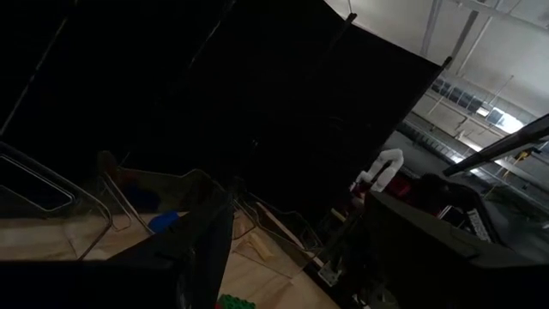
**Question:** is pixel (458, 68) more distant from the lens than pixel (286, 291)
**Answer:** yes

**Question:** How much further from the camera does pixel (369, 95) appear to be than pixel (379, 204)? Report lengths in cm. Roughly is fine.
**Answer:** about 123 centimeters

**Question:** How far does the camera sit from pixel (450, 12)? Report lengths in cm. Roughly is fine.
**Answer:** about 254 centimeters

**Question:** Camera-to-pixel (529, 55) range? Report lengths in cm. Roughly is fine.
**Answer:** about 237 centimeters

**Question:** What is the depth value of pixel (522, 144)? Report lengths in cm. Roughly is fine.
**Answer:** about 250 centimeters

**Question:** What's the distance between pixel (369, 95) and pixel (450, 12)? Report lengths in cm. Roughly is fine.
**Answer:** about 198 centimeters

